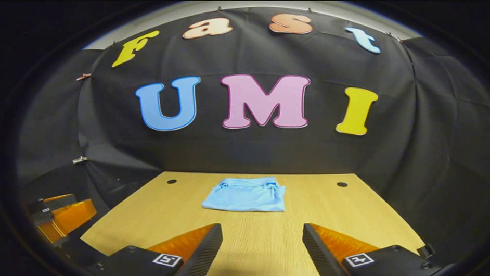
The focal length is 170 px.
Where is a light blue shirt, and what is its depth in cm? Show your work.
Location: (242, 195)
Edges: (208, 194), (283, 194)
Size in pixels = 283 - 208 = 75 px
Physical size ~ 17.4 cm
Depth = focal length * physical size / size in pixels = 170 * 17.4 / 75 = 39.4 cm
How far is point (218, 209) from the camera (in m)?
0.324
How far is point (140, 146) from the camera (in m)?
0.404
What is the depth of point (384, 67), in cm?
30.2
